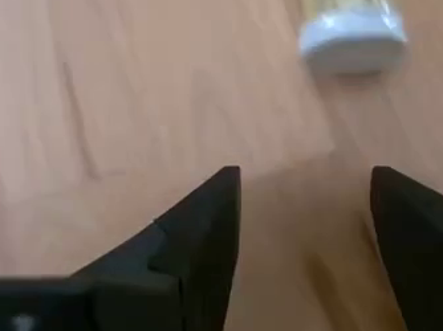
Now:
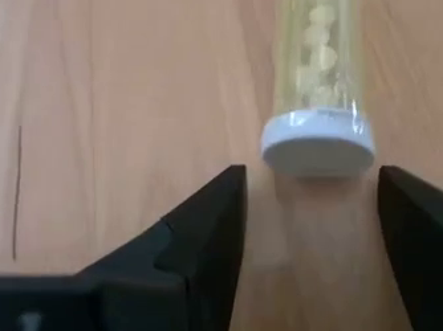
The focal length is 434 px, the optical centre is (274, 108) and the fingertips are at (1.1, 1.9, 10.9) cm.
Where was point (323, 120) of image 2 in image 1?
[353, 19]
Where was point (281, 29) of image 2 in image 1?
out of view
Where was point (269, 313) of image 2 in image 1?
[324, 193]
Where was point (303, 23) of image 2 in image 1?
out of view
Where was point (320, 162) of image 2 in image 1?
[353, 61]
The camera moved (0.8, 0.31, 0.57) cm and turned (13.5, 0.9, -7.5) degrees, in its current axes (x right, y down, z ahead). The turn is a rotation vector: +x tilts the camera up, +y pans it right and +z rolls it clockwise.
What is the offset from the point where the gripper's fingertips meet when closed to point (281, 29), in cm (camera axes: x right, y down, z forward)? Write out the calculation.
Match in image 1: out of view, so can't triangulate
Estimated depth ≈ 12.9 cm
Right of the camera = (x − centre x) × depth / focal length = (281 − 274) × 12.9 / 434 = 0.2 cm
Down from the camera = (y − centre y) × depth / focal length = (29 − 108) × 12.9 / 434 = -2.3 cm
From the fingertips = (right, down, depth) − fingertips = (0.2, -2.3, 12.9) − (1.1, 1.9, 10.9) = (-0.9, -4.2, 2.0) cm
If I closed now, would that point be between the fingertips? no
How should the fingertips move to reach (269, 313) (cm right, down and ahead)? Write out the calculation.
Match in image 1: (324, 193)
Lens distortion: small
Corrected for the turn = (324, 193) rotated by (-13.5, -0.9, 7.5) degrees = (301, 312)
Shift in x = 301 − 269 = 32 px
Pixels from centre = 301 − 274 = 27 px
Depth = (focal length × move right − pixels from centre × move ahead) / shift = (434 × 0.8 − 27 × 0.57) / 32 = (347.2 − 15.39) / 32 = 331.81 / 32 = 10.4 cm
Right of the camera = (x − centre x) × depth / focal length = (269 − 274) × 10.4 / 434 = -0.1 cm
Down from the camera = (y − centre y) × depth / focal length = (313 − 108) × 10.4 / 434 = 4.9 cm
From the fingertips = (right, down, depth) − fingertips = (-0.1, 4.9, 10.4) − (1.1, 1.9, 10.9) = (-1.2, 3.0, -0.5) cm
If I closed now, would that point be between the fingertips? no
